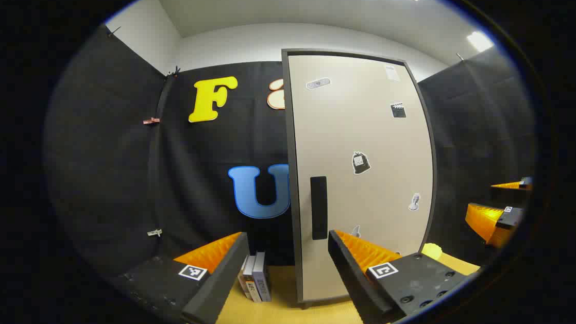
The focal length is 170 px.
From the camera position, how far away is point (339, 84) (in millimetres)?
344

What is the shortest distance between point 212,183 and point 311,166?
622mm

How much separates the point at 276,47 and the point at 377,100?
96.0cm

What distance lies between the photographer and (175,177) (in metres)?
0.745

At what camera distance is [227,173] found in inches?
30.49

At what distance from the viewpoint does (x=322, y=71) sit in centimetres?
35.0

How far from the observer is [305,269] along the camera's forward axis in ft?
1.051

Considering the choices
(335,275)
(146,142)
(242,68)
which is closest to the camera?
(335,275)

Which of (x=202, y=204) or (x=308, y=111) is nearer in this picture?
(x=308, y=111)

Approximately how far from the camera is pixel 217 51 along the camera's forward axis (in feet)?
2.791

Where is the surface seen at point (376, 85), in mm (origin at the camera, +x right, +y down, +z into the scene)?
(233, -223, 340)

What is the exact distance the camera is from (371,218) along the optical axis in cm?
32.2

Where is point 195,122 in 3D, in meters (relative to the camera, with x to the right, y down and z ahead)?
(-0.505, -0.241, 0.774)

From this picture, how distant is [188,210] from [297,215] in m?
0.724

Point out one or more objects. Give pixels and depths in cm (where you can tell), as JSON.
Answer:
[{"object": "dark vertical handle", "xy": [319, 208], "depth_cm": 32.4}, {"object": "table", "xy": [276, 318]}]

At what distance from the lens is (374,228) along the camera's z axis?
0.321 m

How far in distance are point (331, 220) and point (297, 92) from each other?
330mm

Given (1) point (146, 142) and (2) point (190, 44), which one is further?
(2) point (190, 44)
